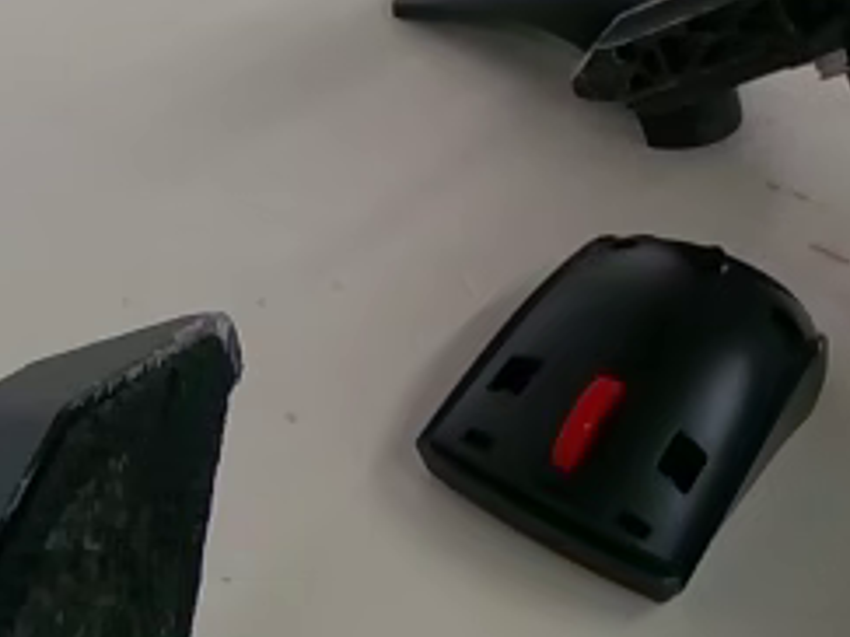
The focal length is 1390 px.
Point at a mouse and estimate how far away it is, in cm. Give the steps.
Location: (613, 425)
Endpoints: (514, 313), (750, 482)
Apparent size = sqrt((750 - 514)**2 + (482 - 313)**2) = 290 px
Real size ~ 5.6 cm
Depth = focal length * real size / apparent size = 1390 * 5.6 / 290 = 26.8 cm
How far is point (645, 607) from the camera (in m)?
0.244
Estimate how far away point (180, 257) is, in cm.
29.6
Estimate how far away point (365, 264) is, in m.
0.309
